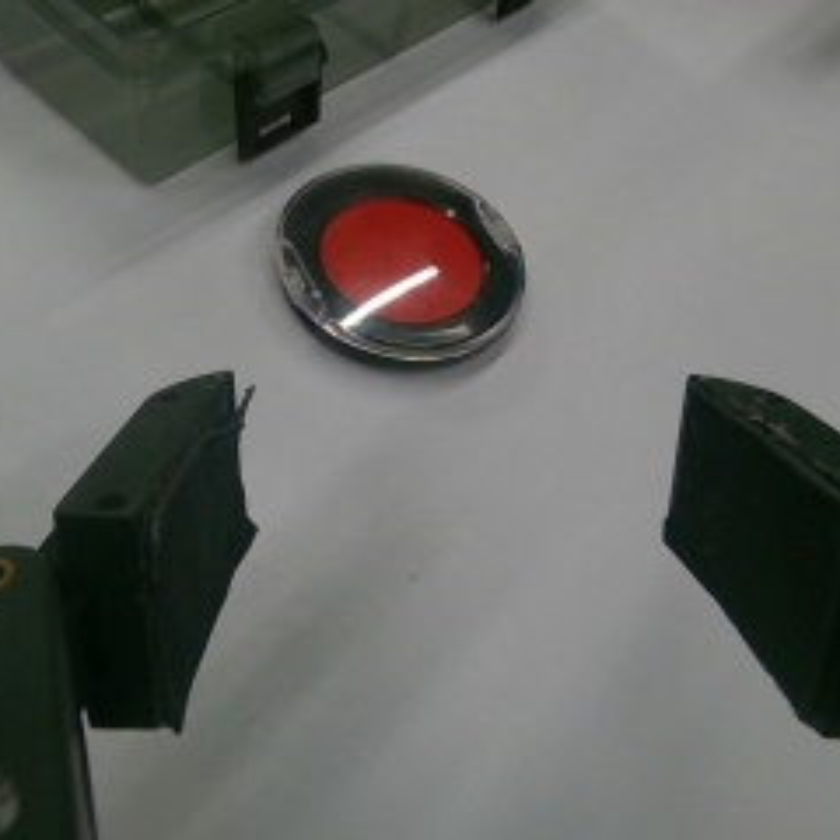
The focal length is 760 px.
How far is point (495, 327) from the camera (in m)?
0.178
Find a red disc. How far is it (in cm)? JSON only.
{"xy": [400, 253], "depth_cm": 18.6}
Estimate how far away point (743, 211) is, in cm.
23.0
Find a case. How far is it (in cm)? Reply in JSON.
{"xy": [176, 78], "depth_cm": 17.0}
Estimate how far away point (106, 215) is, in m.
0.186
